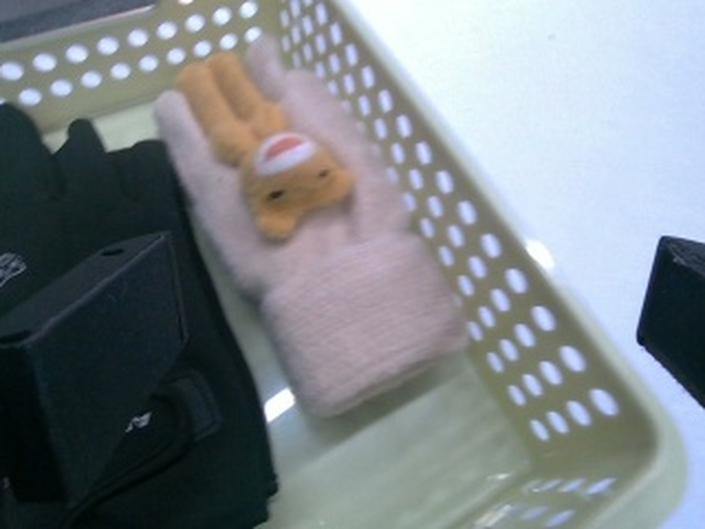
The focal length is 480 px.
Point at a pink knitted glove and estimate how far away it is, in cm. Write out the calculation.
Location: (346, 287)
Endpoints: (227, 269), (385, 181)
Span in the image = √((385 − 227)² + (269 − 181)²) = 181 px
True span ≈ 7.4 cm
Depth = focal length × true span ÷ span in the image = 480 × 7.4 ÷ 181 = 19.6 cm
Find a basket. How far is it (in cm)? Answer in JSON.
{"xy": [525, 439], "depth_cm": 19.4}
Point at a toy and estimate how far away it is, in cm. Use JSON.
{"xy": [294, 179], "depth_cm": 18.1}
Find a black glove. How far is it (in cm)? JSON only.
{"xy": [51, 206], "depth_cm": 19.4}
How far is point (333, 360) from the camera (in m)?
0.17
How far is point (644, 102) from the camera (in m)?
0.31
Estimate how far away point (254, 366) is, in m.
0.20
